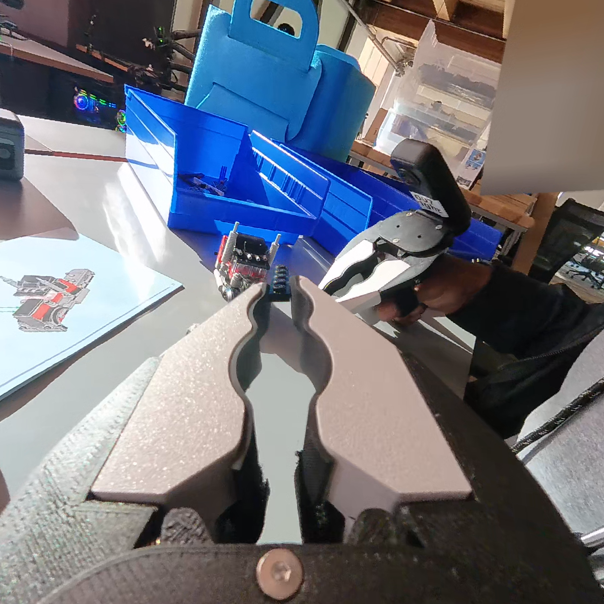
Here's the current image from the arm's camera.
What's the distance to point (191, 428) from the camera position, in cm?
7.3 cm, roughly.
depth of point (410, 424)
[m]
It's roughly 0.077 m from the lens.
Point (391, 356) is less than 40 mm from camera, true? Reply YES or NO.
NO.
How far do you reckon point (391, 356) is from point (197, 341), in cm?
5.1 cm
